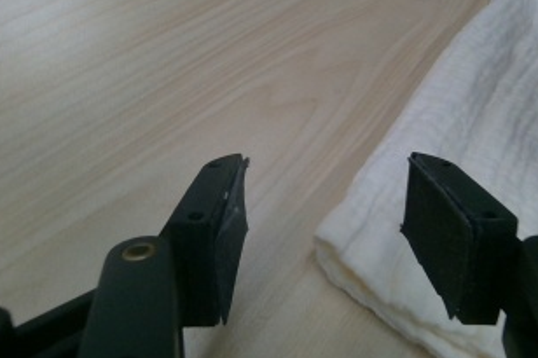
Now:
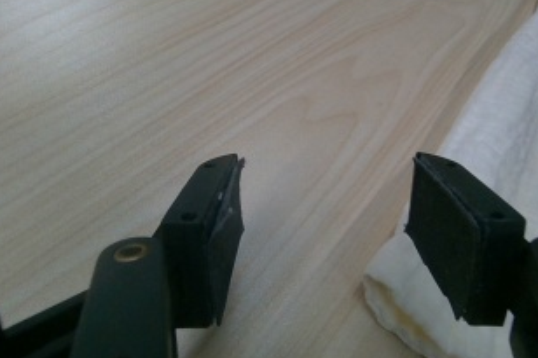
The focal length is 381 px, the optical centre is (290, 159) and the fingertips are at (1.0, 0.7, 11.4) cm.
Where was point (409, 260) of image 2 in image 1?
[354, 221]
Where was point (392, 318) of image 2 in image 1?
[340, 275]
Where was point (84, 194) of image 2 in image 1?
[62, 173]
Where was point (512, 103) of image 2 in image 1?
[457, 87]
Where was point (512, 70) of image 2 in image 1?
[459, 58]
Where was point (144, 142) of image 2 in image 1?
[117, 127]
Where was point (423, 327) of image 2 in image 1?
[363, 279]
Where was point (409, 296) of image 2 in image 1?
[352, 252]
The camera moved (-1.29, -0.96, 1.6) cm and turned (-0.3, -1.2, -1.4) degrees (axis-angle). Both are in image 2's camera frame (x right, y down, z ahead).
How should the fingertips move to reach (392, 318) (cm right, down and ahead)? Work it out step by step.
Match in image 1: (340, 275)
Lens distortion: small
Without the rotation = (340, 275) rotated by (0.3, 1.2, 1.4) degrees = (345, 274)
Shift in x = 345 - 392 = -47 px
Pixels from centre = 345 - 290 = 55 px
Depth = (focal length · move right - pixels from centre · move ahead) / shift = (381 · (-1.29) - 55 · 1.6) / (-47) = (-491.49 - 88) / (-47) = -579.49 / (-47) = 12.3 cm
Right of the camera = (x - centre x) · depth / focal length = (392 - 290) · 12.3 / 381 = 3.3 cm
Down from the camera = (y - centre y) · depth / focal length = (318 - 159) · 12.3 / 381 = 5.1 cm
Offset = (right, down, depth) - fingertips = (3.3, 5.1, 12.3) - (1.0, 0.7, 11.4) = (2.3, 4.4, 0.9) cm
Would closing now pinch that exact spot? no
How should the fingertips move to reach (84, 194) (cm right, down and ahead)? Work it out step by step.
Match in image 1: (62, 173)
Lens distortion: small
Without the rotation = (62, 173) rotated by (0.3, 1.2, 1.4) degrees = (72, 165)
Shift in y = 165 - 194 = -29 px
Pixels from centre = 165 - 159 = 6 px
Depth = (focal length · move down - pixels from centre · move ahead) / shift = (381 · (-0.96) - 6 · 1.6) / (-29) = (-365.76 - 9.6) / (-29) = -375.36 / (-29) = 12.9 cm
Right of the camera = (x - centre x) · depth / focal length = (84 - 290) · 12.9 / 381 = -7.0 cm
Down from the camera = (y - centre y) · depth / focal length = (194 - 159) · 12.9 / 381 = 1.2 cm
Offset = (right, down, depth) - fingertips = (-7.0, 1.2, 12.9) - (1.0, 0.7, 11.4) = (-8.0, 0.5, 1.5) cm
Would closing now pinch that exact spot? no
